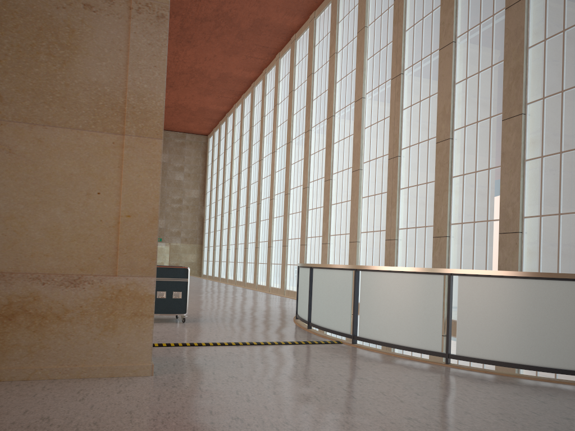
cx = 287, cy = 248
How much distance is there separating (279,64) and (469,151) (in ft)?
76.1

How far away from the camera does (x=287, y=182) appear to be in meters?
33.6

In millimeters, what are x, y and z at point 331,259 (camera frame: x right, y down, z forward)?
(2350, 621, 26828)

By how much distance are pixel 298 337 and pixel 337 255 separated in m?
14.6

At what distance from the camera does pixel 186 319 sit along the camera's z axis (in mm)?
14558

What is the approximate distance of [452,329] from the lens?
17144 millimetres

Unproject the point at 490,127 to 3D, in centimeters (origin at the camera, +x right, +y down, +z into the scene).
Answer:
(653, -389, 1599)

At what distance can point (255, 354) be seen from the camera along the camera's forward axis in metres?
9.39

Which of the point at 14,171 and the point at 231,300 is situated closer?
the point at 14,171

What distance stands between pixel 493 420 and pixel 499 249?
409 inches

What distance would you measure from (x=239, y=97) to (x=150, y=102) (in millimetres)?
41709

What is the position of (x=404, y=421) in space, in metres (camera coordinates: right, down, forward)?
(1.32, 1.97, 5.63)

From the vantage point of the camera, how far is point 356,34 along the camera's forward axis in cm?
2529

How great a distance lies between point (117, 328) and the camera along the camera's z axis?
7.19 m

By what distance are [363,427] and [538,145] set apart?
11.9m

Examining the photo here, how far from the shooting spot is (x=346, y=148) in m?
25.7

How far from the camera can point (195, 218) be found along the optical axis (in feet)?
202

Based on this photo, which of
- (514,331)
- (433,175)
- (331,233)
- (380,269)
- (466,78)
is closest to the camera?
(514,331)

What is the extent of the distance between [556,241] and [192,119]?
47569 millimetres

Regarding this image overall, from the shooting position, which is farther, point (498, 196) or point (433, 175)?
point (433, 175)

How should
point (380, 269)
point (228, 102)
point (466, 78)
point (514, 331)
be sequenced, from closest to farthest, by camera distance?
point (514, 331), point (380, 269), point (466, 78), point (228, 102)

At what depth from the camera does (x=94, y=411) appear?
18.1ft

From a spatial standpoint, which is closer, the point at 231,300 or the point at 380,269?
the point at 380,269
